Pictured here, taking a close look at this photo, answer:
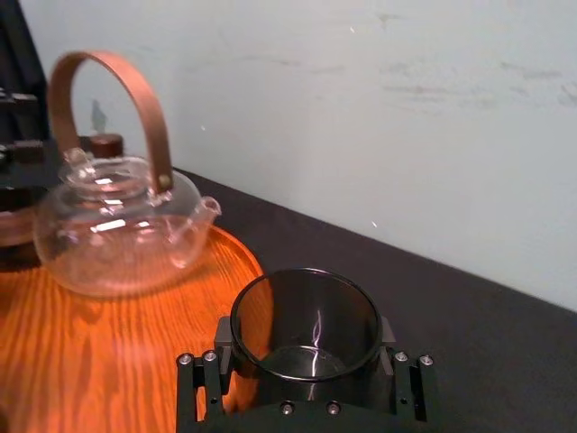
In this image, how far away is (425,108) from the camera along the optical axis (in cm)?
33.3

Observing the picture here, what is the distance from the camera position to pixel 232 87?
1.567 ft

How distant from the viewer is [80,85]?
2.463ft

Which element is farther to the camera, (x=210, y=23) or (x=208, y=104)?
(x=208, y=104)

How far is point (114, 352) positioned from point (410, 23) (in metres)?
0.363

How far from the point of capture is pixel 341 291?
7.36 inches

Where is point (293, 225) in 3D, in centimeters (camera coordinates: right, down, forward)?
(0.4, 0.4, 43.9)

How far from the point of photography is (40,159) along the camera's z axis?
1.035 ft

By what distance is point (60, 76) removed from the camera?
0.948ft

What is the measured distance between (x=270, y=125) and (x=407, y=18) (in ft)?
0.661

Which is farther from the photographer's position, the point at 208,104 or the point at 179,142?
the point at 179,142

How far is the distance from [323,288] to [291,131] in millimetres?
289

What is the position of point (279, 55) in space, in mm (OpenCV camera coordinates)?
(-13, -195, 413)

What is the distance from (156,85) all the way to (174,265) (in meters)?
0.403

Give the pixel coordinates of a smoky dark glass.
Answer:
[306,316]

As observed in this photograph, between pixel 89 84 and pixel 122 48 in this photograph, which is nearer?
pixel 122 48

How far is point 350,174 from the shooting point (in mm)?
408

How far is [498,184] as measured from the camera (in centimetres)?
31.6
